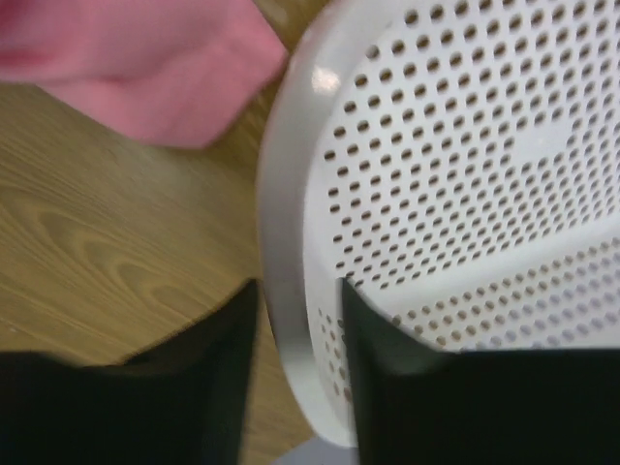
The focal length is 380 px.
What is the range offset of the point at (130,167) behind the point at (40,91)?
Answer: Around 2.6 cm
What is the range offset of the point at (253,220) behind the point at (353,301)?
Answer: Around 8.6 cm
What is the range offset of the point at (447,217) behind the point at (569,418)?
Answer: Around 20.1 cm
